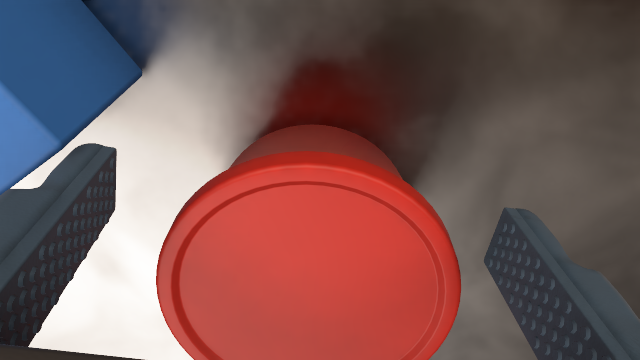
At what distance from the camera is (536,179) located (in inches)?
7.95

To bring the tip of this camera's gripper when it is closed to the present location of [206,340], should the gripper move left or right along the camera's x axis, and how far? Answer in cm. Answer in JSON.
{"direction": "left", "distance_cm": 3.5}

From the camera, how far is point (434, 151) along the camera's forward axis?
19.7 cm

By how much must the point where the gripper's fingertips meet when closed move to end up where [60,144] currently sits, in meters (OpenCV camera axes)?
(-0.062, -0.017, -0.024)

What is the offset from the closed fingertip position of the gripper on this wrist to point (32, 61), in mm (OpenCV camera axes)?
(-72, -39, -17)

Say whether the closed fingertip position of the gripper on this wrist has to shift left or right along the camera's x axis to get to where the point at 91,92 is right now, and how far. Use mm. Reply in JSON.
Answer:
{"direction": "left", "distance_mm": 64}

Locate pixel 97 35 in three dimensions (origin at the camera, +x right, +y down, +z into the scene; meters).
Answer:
(-0.072, -0.047, 0.170)

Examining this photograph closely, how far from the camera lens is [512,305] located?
0.141m

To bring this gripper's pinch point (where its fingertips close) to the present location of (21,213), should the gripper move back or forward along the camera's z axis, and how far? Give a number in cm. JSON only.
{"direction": "back", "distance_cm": 4.8}

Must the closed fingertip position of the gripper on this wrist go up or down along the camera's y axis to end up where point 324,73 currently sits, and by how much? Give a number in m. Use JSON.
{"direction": "up", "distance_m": 0.046}

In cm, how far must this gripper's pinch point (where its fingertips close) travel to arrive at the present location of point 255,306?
3.9

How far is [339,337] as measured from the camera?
17.1cm

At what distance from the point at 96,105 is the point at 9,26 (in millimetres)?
28

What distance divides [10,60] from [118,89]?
0.124 ft

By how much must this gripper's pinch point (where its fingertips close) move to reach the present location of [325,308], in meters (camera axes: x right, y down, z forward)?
(0.004, 0.033, 0.013)

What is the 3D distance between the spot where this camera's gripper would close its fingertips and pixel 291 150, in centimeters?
2.1

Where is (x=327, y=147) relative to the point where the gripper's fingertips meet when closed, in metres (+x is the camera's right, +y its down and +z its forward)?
(0.004, -0.018, 0.013)

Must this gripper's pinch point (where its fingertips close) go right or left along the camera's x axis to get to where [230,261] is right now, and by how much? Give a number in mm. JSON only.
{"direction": "left", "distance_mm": 25}

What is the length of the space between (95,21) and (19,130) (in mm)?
63

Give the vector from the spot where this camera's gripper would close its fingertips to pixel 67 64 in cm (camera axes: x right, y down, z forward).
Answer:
(-6.9, -4.1, -0.5)
